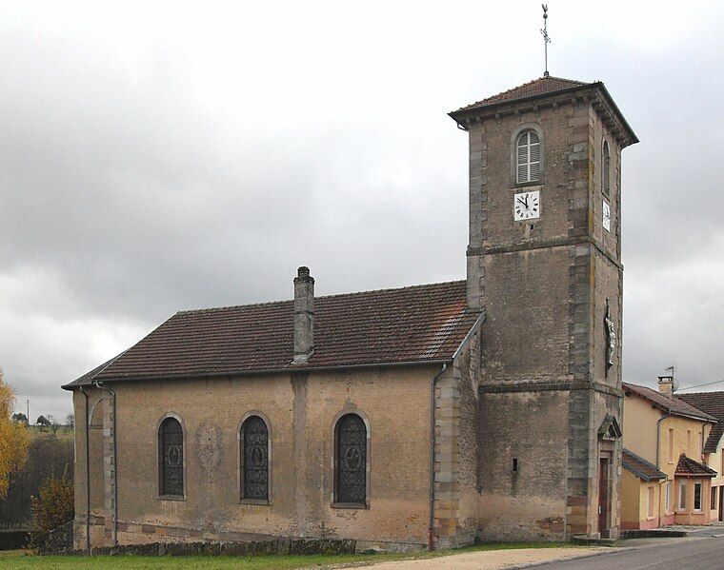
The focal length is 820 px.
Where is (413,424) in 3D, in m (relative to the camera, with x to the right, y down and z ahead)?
(1.52, 4.10, 24.08)

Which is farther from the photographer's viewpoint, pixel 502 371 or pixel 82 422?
pixel 82 422

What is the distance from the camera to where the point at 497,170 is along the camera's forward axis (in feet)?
85.4

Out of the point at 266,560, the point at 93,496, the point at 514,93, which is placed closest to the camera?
the point at 266,560

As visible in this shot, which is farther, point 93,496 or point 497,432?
point 93,496

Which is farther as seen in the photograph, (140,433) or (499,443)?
(140,433)

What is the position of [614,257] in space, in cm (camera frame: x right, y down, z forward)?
(824, -90, 2678)

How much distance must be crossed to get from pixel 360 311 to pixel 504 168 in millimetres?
6797

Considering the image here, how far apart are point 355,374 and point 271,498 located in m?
5.10

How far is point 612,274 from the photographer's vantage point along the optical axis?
86.5 feet

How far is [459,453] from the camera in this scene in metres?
23.7

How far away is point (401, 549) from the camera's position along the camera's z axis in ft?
77.3

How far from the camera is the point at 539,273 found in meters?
24.9

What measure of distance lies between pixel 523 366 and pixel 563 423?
79.9 inches

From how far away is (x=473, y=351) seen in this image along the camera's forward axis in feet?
81.9

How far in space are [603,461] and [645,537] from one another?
3.79 metres

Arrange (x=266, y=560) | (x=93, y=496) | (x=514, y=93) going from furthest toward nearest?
1. (x=93, y=496)
2. (x=514, y=93)
3. (x=266, y=560)

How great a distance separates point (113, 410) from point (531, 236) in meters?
16.6

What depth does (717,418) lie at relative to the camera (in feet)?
155

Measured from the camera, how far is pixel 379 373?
81.9 feet

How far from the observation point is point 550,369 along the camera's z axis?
2427 cm

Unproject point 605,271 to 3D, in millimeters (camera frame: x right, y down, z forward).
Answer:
(7597, -416, 25656)

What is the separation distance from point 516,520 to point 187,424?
11.8 m
